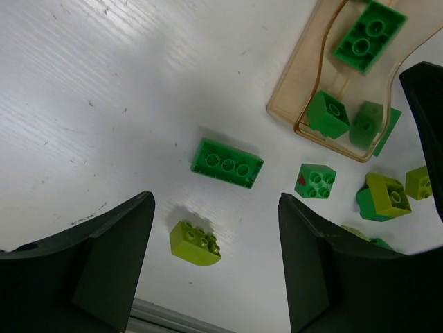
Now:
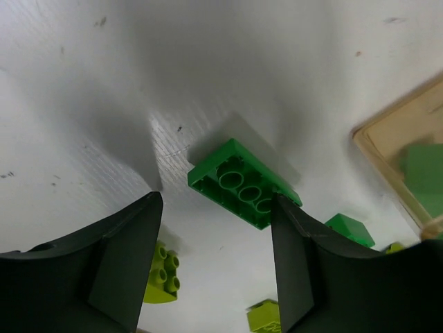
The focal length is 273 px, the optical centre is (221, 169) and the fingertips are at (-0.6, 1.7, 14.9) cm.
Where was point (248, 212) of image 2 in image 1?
[235, 178]
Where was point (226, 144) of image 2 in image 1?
[201, 141]
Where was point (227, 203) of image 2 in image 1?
[219, 176]
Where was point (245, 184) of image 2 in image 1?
[222, 160]
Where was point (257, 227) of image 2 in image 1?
[246, 187]
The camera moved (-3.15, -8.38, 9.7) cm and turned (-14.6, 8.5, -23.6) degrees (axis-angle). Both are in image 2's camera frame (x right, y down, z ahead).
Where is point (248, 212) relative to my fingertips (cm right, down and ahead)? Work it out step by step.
Match in image 1: (235, 178)
Lens distortion: small
Without the rotation = (235, 178) rotated by (14.6, -8.5, 23.6) degrees = (205, 106)
Parallax in y = 106 - 212 = -106 px
Pixels from centre = 106 - 169 = -63 px
Depth = (focal length * move down - pixels from centre * move ahead) / parallax = (273 * (-8.38) - (-63) * 9.7) / (-106) = (-2287.74 - (-611.1)) / (-106) = -1676.64 / (-106) = 15.8 cm
Right of the camera = (x - centre x) * depth / focal length = (248 - 221) * 15.8 / 273 = 1.6 cm
Down from the camera = (y - centre y) * depth / focal length = (212 - 169) * 15.8 / 273 = 2.5 cm
From the fingertips = (right, down, depth) - fingertips = (1.6, 2.5, 15.8) - (-0.6, 1.7, 14.9) = (2.2, 0.8, 0.9) cm
Would closing now pinch that exact spot? maybe
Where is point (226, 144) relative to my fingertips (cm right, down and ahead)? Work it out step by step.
Match in image 1: (201, 141)
Lens distortion: small
Without the rotation = (201, 141) rotated by (14.6, -8.5, 23.6) degrees = (187, 53)
Parallax in y = 53 - 144 = -91 px
Pixels from centre = 53 - 169 = -116 px
Depth = (focal length * move down - pixels from centre * move ahead) / parallax = (273 * (-8.38) - (-116) * 9.7) / (-91) = (-2287.74 - (-1125.2)) / (-91) = -1162.54 / (-91) = 12.8 cm
Right of the camera = (x - centre x) * depth / focal length = (226 - 221) * 12.8 / 273 = 0.2 cm
Down from the camera = (y - centre y) * depth / focal length = (144 - 169) * 12.8 / 273 = -1.2 cm
From the fingertips = (right, down, depth) - fingertips = (0.2, -1.2, 12.8) - (-0.6, 1.7, 14.9) = (0.8, -2.9, -2.1) cm
Would closing now pinch that exact spot? no
